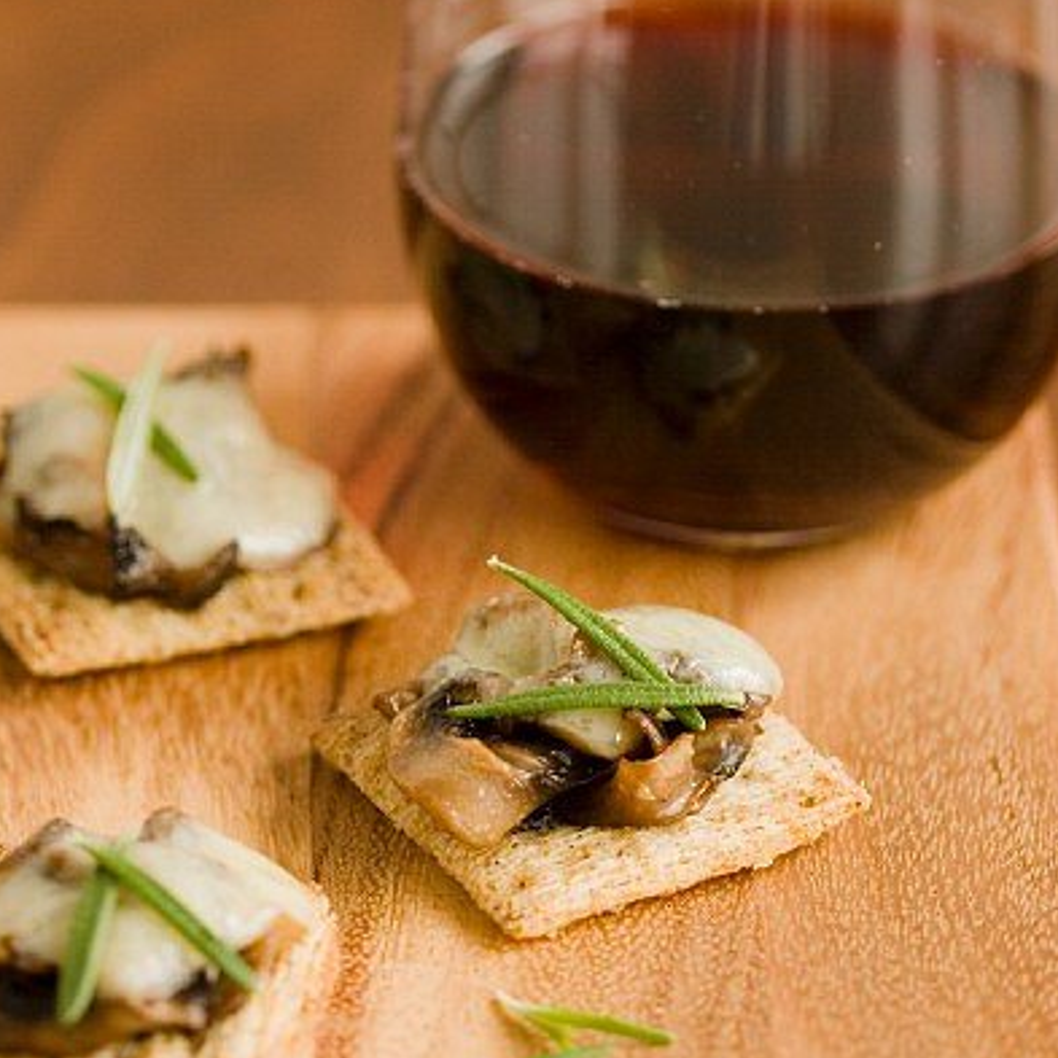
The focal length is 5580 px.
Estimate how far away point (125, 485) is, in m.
0.670
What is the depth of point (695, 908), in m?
0.620
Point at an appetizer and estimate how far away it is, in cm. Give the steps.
Pixel: (590, 755)
Opposite edges: (319, 744), (862, 790)
Span in the image = √((862 - 319)² + (790 - 744)²) = 545 px
Physical span ≈ 6.2 cm
Distance from the camera = focal length × physical span / span in the image = 5580 × 6.2 / 545 = 63.5 cm
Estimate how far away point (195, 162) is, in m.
0.815
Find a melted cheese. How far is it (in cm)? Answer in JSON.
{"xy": [138, 927], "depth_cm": 59.7}
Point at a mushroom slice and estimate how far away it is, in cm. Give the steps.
Pixel: (668, 776)
Opposite edges: (574, 822), (752, 730)
Span in the image = √((752 - 574)² + (822 - 730)²) = 200 px
Physical span ≈ 2.2 cm
Distance from the camera = focal length × physical span / span in the image = 5580 × 2.2 / 200 = 61.4 cm
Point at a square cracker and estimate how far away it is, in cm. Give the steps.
Pixel: (612, 852)
Opposite edges: (321, 757), (865, 800)
Span in the image = √((865 - 321)² + (800 - 757)²) = 546 px
Physical span ≈ 6.1 cm
Distance from the camera = focal length × physical span / span in the image = 5580 × 6.1 / 546 = 62.3 cm
